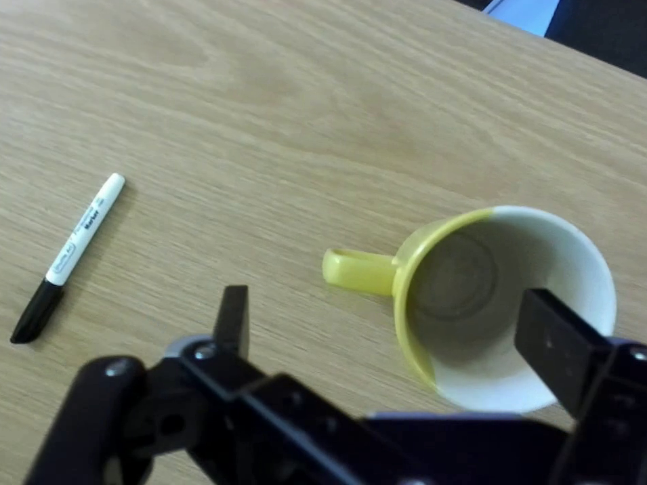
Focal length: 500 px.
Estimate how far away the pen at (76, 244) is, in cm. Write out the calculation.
Real size ≈ 13.3 cm
Opposite edges: (19, 343), (118, 174)
Size in the image = √((118 - 19)² + (343 - 174)²) = 196 px
Distance from the camera = focal length · real size / size in the image = 500 · 13.3 / 196 = 33.9 cm
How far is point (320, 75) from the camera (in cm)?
31.3
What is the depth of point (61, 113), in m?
0.32
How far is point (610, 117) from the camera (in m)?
0.31
